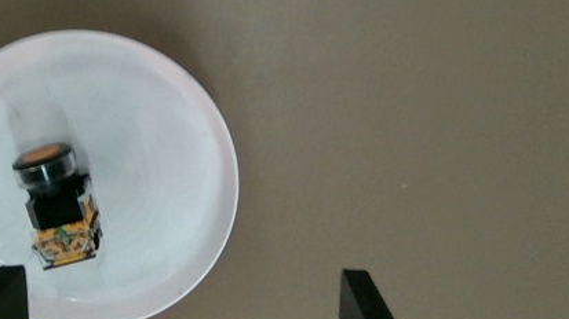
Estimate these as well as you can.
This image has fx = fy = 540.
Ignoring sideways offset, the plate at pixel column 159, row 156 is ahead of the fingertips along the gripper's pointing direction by 6.3 in.
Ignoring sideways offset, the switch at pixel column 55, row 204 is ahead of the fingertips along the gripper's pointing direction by 5.1 in.
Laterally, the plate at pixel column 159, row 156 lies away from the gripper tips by 1.1 in left.
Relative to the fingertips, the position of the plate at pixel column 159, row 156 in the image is higher.
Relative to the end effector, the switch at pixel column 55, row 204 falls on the left.
